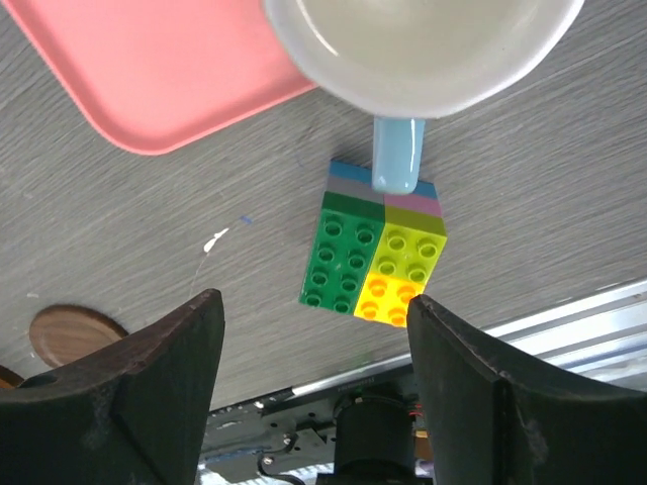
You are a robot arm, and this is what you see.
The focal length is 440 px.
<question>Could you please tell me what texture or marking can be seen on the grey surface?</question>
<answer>It has fine, streaky lines that look like wood grain.</answer>
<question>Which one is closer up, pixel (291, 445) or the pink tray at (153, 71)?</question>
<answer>the pink tray at (153, 71)</answer>
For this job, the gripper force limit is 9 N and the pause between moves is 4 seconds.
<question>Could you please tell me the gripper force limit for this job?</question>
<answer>The gripper force limit is 9 N.</answer>
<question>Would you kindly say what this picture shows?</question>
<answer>The picture shows a gripper over a grey surface holding colourful toy bricks, a pink tray and a pale vessel with a light blue handle.</answer>
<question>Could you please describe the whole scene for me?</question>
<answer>A grey surface is seen from above, with stacked toy bricks in several colours near the middle and a pink tray at the upper left. A round vessel with a pale inside and a light blue handle is at the top, and a brown round object is at the lower left. Dark gripper fingers reach in from the bottom, where a metal edge and some black equipment can also be seen.</answer>
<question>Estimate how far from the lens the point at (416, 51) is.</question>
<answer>12.0 cm</answer>
